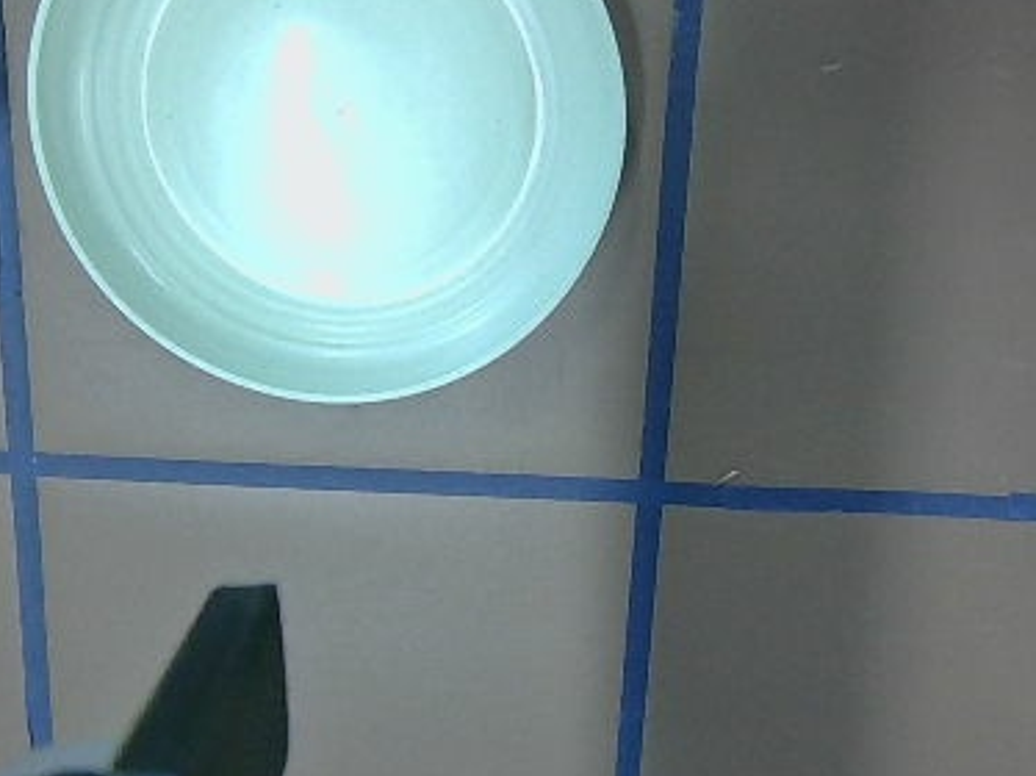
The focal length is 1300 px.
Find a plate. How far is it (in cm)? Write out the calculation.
Pixel: (328, 117)
Endpoints: (29, 102), (621, 102)
Apparent size = 621 - 29 = 592 px
Physical size: about 19.6 cm
Distance = focal length * physical size / apparent size = 1300 * 19.6 / 592 = 43.0 cm
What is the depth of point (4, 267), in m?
0.468
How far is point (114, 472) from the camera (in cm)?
49.0
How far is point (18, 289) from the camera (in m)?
0.471
